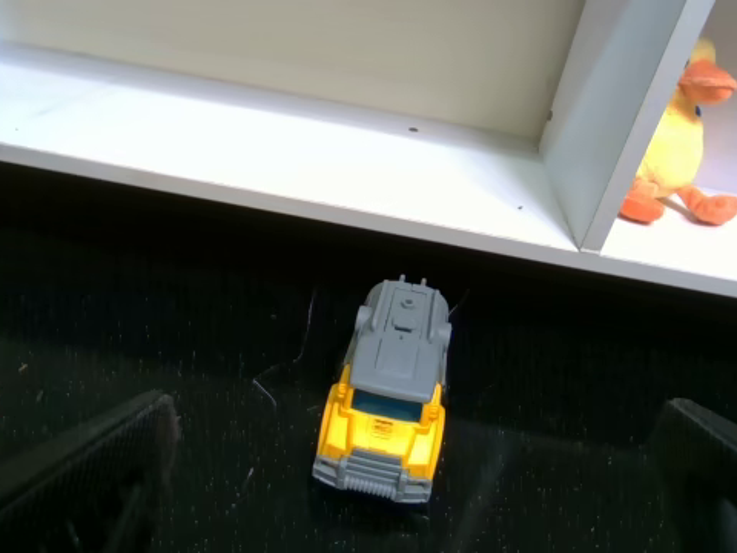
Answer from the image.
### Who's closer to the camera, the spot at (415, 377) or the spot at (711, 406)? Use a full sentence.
For the spot at (415, 377) versus the spot at (711, 406), closer to the camera is the spot at (415, 377).

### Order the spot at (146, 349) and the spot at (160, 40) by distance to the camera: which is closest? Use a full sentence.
Between the spot at (146, 349) and the spot at (160, 40), the one that comes first in depth is the spot at (146, 349).

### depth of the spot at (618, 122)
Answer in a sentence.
The camera's distance to the spot at (618, 122) comes out to 268 mm.

